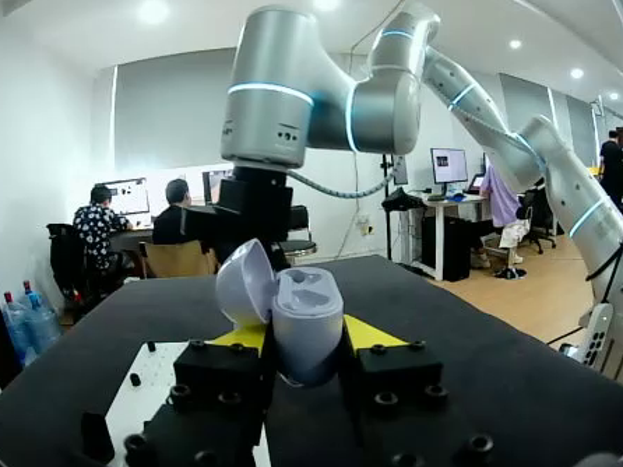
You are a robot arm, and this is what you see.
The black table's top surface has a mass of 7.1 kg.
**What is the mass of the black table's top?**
7.1 kg

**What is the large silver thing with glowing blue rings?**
A robot arm

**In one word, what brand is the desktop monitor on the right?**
Unknown

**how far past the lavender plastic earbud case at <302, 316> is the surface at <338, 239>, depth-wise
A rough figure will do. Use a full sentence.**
How much farther the surface at <338, 239> is than the lavender plastic earbud case at <302, 316> from the camera: 3.0 m.

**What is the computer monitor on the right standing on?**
The monitor is standing on a white desk.

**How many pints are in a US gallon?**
8 pints

